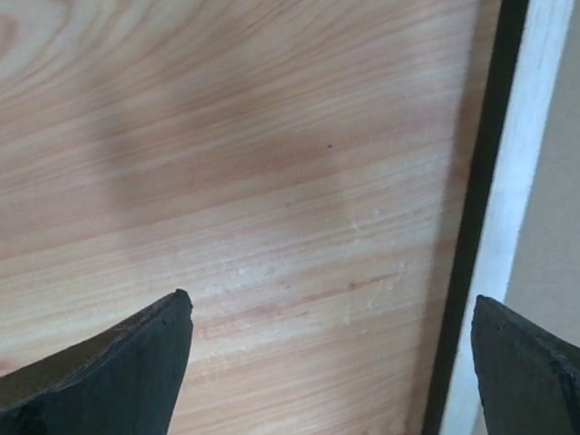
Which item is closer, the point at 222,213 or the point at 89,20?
the point at 89,20

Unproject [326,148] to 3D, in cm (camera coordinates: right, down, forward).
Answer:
(1.4, -2.5, 19.4)

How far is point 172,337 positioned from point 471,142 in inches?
5.16

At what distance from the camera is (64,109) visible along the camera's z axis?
0.184m

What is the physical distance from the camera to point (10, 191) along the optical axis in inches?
7.61

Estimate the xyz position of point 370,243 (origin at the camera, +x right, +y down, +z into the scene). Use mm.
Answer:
(33, 11, 209)

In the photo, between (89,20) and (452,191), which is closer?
(89,20)

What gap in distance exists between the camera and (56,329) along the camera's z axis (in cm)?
21.4

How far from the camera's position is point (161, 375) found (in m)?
0.125

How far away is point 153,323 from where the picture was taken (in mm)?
119

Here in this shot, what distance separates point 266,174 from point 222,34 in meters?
0.049

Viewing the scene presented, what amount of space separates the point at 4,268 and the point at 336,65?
0.143 m

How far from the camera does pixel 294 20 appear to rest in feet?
0.584

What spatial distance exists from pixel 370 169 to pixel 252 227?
0.050 m

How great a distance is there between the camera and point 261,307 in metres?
0.216

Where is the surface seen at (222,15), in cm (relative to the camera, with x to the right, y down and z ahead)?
(-2.1, -6.5, 17.6)

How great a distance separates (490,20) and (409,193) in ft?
0.221

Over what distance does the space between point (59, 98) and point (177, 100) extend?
0.125 feet

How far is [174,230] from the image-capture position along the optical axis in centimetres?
20.2

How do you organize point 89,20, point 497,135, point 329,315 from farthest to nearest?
point 329,315 > point 497,135 > point 89,20

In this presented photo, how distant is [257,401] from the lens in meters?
0.234

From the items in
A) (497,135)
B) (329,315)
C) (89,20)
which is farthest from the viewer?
(329,315)

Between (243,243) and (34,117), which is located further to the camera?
(243,243)
